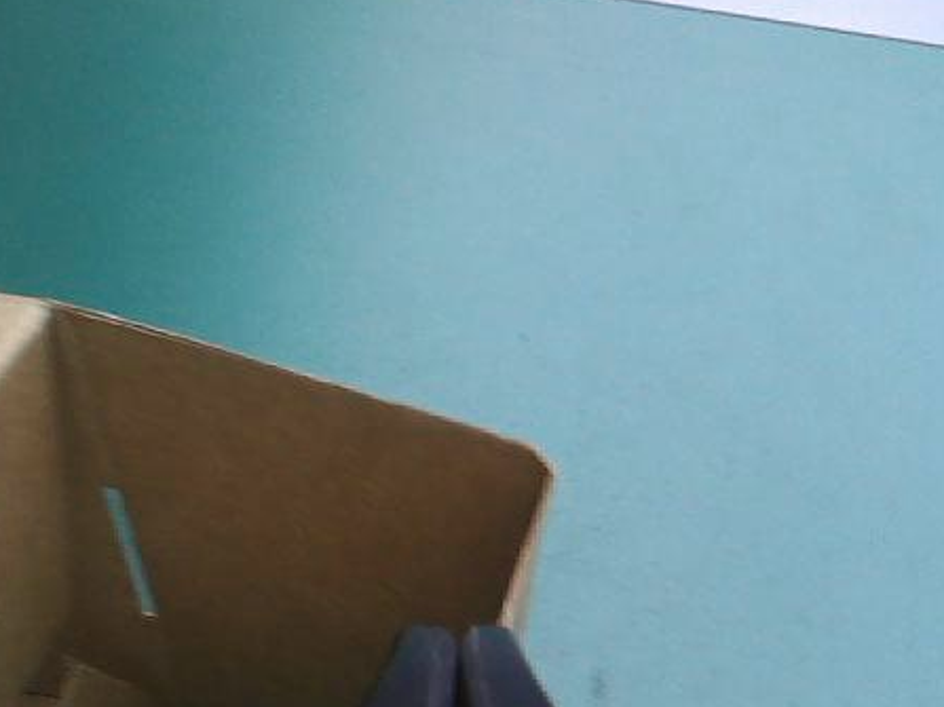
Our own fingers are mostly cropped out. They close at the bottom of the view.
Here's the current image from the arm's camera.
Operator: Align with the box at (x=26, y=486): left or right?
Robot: left
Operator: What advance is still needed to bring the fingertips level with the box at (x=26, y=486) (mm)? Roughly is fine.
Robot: 100
